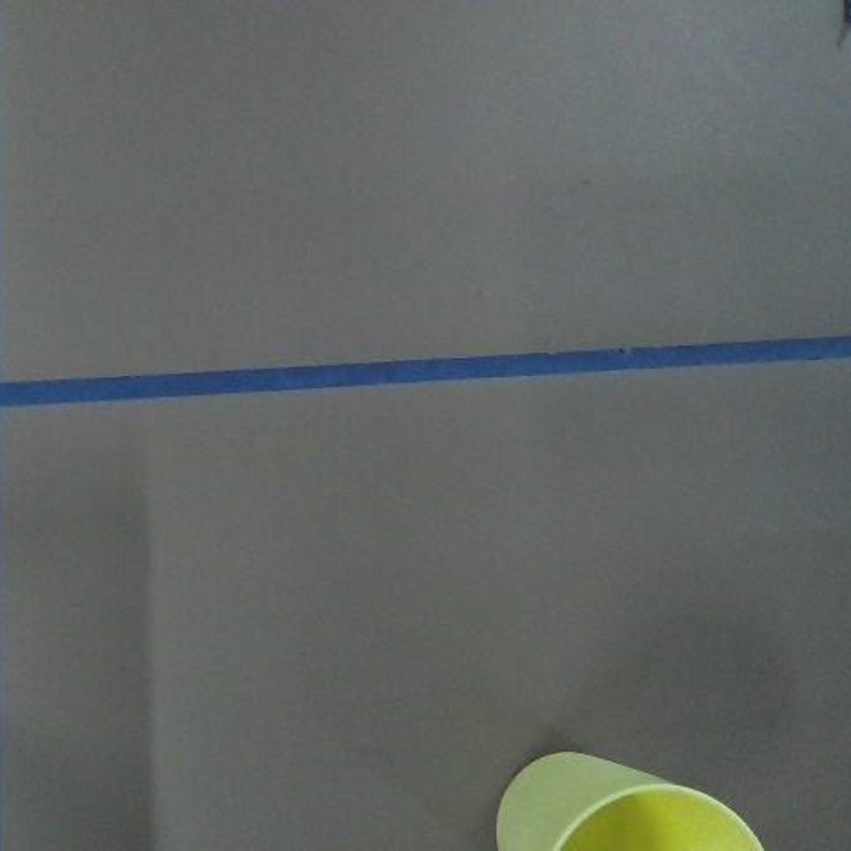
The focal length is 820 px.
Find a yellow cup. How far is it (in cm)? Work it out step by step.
Pixel: (571, 802)
Edge pixels: (500, 802), (718, 802)
Size in pixels = 718 - 500 = 218 px
Real size ~ 7.5 cm
Distance from the camera = focal length * real size / size in pixels = 820 * 7.5 / 218 = 28.2 cm
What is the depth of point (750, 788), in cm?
32.6
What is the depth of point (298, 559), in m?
0.315
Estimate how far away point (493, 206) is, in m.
0.343
